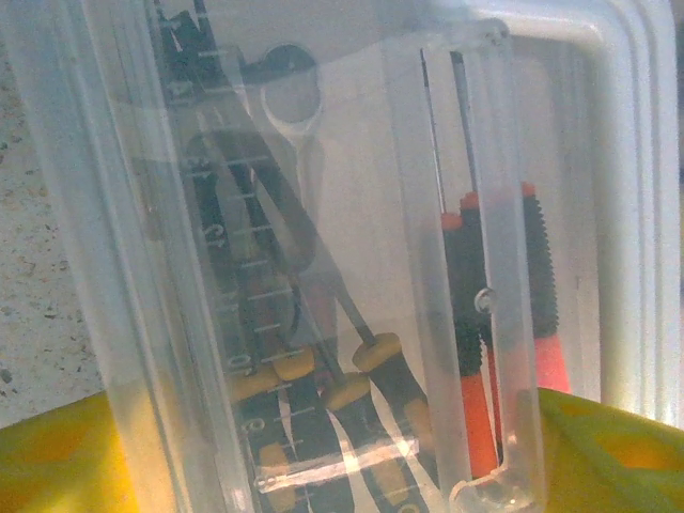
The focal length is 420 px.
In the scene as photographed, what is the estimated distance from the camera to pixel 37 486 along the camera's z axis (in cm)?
5.5

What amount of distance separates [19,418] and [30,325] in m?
0.037

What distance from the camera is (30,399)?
0.161 m

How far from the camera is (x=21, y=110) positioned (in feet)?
0.497

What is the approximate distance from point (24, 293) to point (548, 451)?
0.181 m

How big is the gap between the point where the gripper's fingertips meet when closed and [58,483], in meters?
0.054

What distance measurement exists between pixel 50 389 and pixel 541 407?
17.7 cm

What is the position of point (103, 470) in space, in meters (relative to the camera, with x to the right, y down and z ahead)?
(-0.038, 0.034, 0.066)

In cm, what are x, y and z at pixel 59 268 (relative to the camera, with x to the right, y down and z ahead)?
(-11.0, 0.5, 16.1)

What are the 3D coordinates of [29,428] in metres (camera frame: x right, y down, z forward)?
(-0.054, 0.030, 0.071)

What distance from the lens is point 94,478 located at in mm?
64

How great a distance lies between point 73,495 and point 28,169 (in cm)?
14.0

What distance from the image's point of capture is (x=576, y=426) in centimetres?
7.1

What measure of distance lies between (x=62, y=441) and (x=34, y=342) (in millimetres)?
119

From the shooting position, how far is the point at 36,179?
0.155 metres

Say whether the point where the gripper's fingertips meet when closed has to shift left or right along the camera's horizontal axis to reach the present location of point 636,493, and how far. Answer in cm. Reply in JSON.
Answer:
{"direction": "right", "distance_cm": 3.9}

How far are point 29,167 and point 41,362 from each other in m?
0.076

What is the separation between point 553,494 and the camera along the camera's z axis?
0.078m

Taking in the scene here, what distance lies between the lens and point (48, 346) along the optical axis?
162 millimetres

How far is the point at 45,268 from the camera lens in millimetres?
159
